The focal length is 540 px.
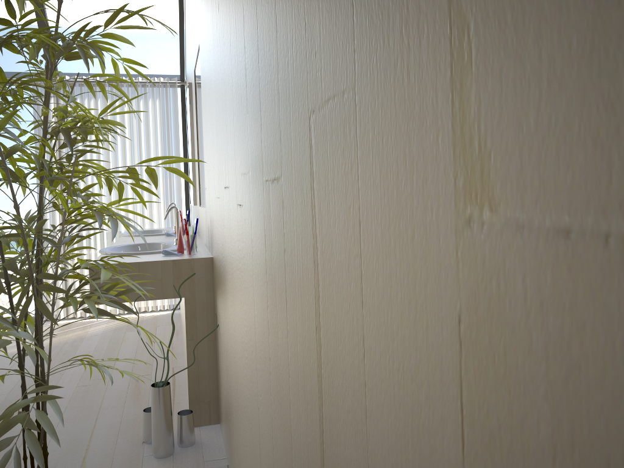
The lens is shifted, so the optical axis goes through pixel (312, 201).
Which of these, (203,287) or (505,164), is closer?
(505,164)

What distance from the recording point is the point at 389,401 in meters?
0.47

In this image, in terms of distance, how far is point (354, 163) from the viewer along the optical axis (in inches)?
20.9

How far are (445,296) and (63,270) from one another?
1.11m

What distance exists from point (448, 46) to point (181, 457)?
225 centimetres

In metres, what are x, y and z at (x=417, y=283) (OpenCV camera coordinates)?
(0.08, 0.06, 0.40)

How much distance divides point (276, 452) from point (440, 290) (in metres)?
0.79

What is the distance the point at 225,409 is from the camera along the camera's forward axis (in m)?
2.13

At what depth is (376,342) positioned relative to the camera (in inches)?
19.4

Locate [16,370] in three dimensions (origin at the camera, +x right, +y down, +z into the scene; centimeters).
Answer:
(-69, 39, 125)

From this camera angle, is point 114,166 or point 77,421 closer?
point 77,421

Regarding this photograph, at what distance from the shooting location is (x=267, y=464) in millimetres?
1151

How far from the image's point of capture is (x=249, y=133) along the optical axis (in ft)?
3.96

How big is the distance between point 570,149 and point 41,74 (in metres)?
1.48

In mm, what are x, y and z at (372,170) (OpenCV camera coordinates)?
(54, -28, 484)

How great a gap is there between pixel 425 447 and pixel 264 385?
0.80m

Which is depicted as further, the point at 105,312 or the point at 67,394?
the point at 67,394

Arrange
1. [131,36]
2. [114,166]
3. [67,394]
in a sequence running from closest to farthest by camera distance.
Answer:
[67,394] < [114,166] < [131,36]

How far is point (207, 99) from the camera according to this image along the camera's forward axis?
240 centimetres

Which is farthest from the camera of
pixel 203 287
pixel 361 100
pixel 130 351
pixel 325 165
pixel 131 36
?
pixel 131 36

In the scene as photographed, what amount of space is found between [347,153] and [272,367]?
24.3 inches

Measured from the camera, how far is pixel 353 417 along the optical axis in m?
0.57

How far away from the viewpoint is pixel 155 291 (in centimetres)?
241
